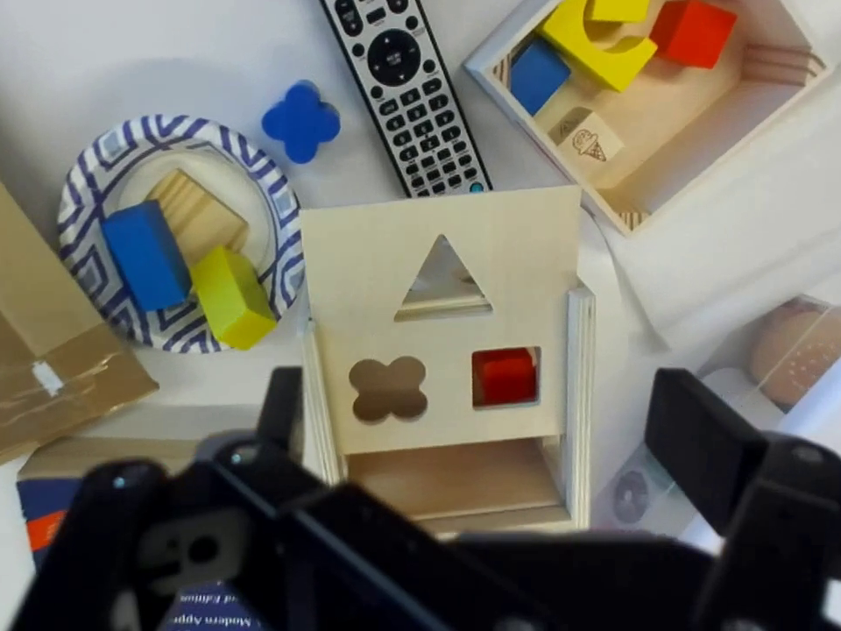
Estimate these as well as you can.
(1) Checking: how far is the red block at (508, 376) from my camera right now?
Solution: Estimated at 32.2 centimetres.
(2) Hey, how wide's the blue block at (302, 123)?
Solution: It measures about 3.2 centimetres.
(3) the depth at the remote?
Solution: Close to 36.6 centimetres.
